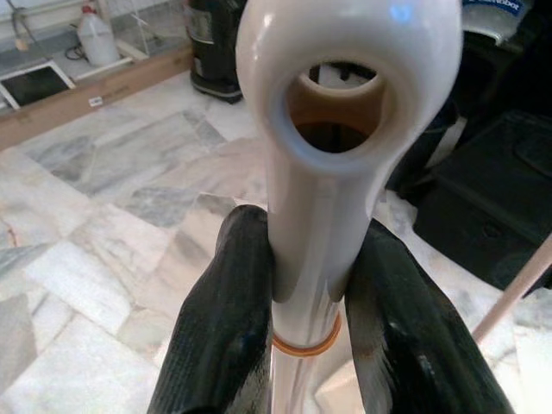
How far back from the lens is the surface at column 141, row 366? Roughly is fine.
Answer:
31 in
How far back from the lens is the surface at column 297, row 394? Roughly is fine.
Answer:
6 in
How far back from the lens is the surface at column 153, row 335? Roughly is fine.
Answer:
33 in
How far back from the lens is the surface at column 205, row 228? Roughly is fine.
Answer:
41 in
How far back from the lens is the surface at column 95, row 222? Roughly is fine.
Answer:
41 in
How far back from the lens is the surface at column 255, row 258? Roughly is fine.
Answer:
3 in
